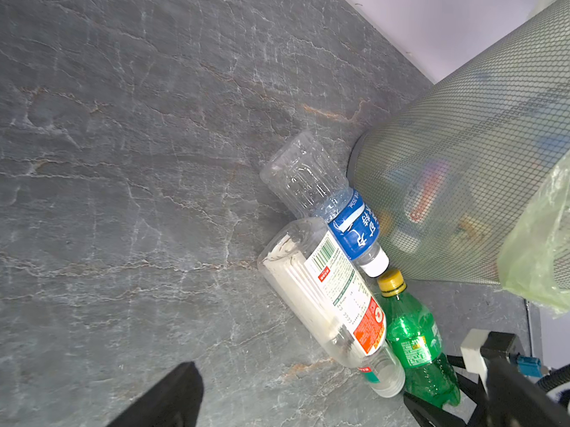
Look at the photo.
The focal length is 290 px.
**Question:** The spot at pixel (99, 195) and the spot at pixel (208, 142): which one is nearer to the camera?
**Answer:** spot at pixel (99, 195)

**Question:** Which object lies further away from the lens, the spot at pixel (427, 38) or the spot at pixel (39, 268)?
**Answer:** spot at pixel (427, 38)

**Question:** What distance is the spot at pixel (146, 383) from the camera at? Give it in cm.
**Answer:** 23

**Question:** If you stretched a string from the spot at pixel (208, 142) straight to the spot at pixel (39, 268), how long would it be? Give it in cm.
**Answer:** 14

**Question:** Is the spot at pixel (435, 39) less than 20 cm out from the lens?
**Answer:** no

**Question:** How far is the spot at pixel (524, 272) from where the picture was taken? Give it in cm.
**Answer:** 19

